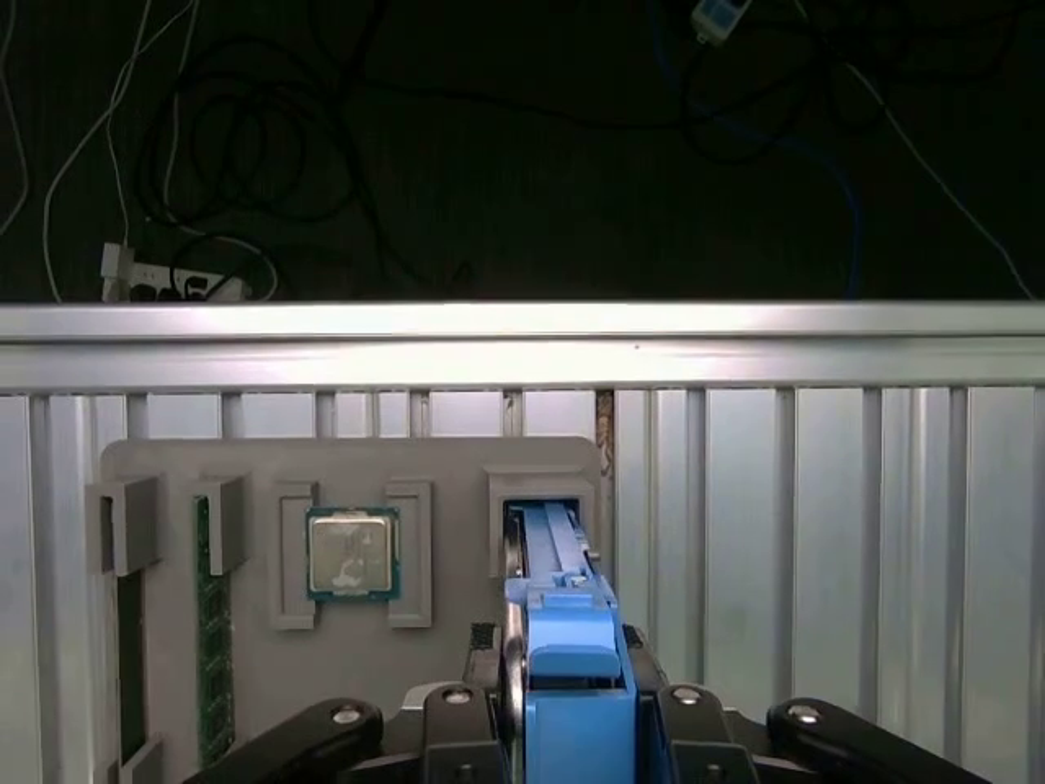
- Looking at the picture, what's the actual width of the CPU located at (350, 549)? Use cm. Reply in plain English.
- A gripper closing on the CPU located at (350, 549) needs an opening of about 3.6 cm.
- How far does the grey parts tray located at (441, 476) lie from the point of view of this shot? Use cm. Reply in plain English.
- In camera coordinates, the grey parts tray located at (441, 476) has a depth of 26.6 cm.
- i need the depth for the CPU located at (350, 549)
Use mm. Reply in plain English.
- The CPU located at (350, 549) has a depth from the camera of 254 mm.
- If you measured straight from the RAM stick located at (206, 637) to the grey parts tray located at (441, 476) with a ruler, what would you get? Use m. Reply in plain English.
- The distance of the RAM stick located at (206, 637) from the grey parts tray located at (441, 476) is about 0.108 m.
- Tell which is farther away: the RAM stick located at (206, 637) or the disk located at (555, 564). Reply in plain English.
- Of the RAM stick located at (206, 637) and the disk located at (555, 564), the more remote from the camera is the RAM stick.
